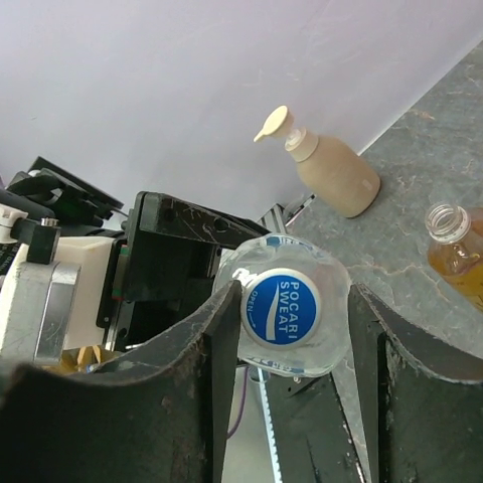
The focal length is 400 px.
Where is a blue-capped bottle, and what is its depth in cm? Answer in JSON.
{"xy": [294, 334], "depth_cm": 14.3}
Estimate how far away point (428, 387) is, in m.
0.061
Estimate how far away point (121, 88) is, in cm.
63.4
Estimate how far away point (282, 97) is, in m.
0.698
